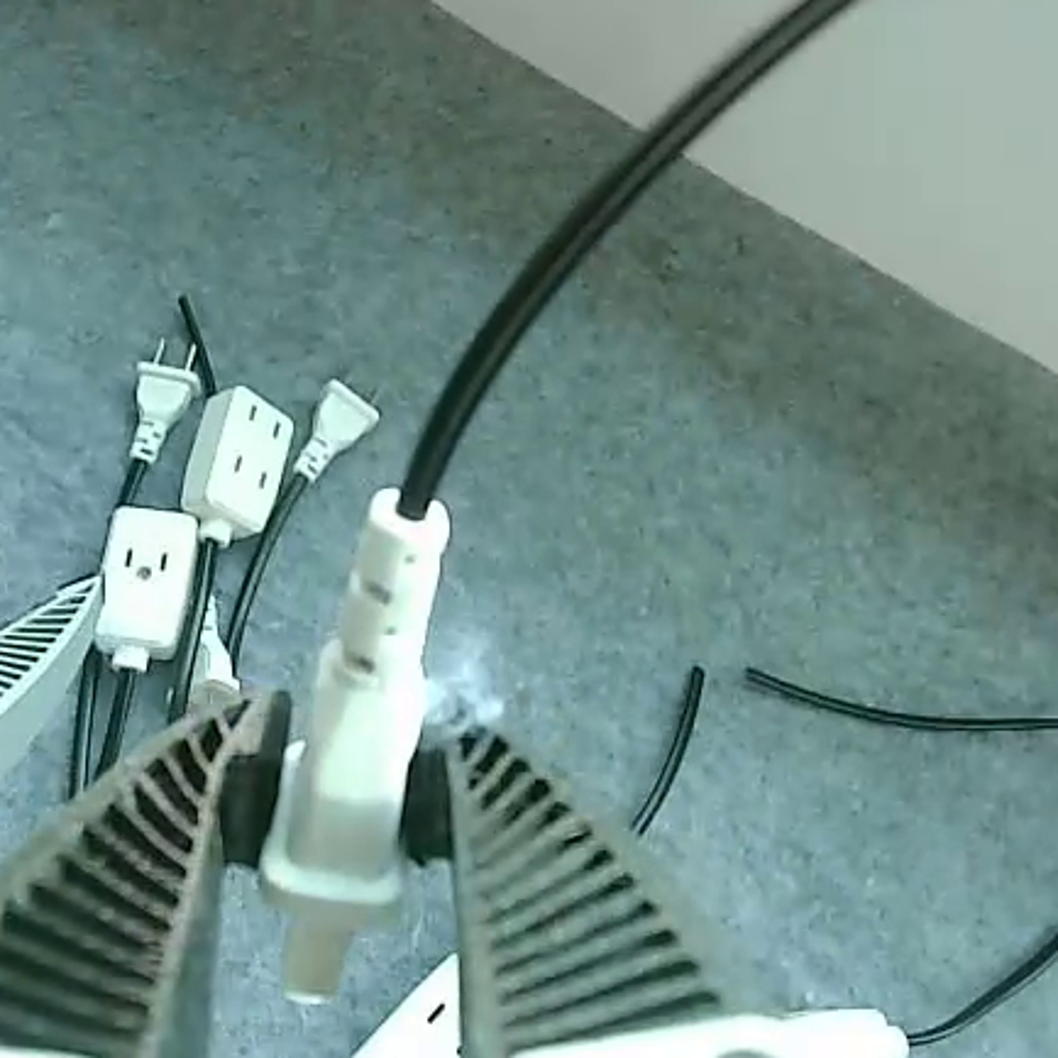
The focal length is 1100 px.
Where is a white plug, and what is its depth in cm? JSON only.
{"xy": [240, 450], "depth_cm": 39.5}
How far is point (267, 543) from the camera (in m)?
0.40
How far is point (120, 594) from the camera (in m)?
0.37
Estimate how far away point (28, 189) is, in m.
0.48
